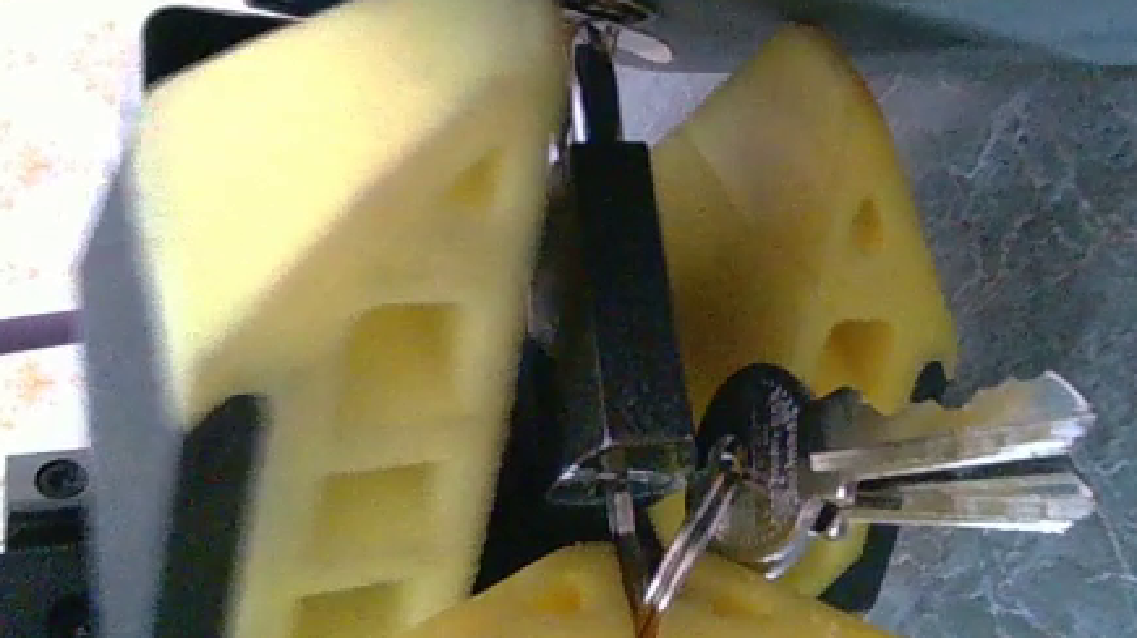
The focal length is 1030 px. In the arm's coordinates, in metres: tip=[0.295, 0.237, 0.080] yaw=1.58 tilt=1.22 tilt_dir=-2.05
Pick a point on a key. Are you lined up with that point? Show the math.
Key: pixel (832, 464)
Spot straight below the gripper: (657, 603)
Offset right in the picture ≈ 0.005 m
Offset up in the picture ≈ 0.013 m
Picture right, in the arm's axes = (cos(yaw), sin(yaw)) = (cos(1.58), sin(1.58)) = (-0.009, 1.000)
Picture up, in the arm's axes = (-sin(yaw), cos(yaw)) = (-1.000, -0.009)
Move = offset right × picture right + offset up × picture up = 0.005 × (-0.009, 1.000) + 0.013 × (-1.000, -0.009) = (-0.013, 0.005) m
Target = tip + move = (0.295, 0.237) + (-0.013, 0.005) = (0.282, 0.242) m
Length of the move = √((-0.013)² + 0.005²) = 0.014 m
Lined up (within 0.02 m)? 0.014 < 0.02, so yes
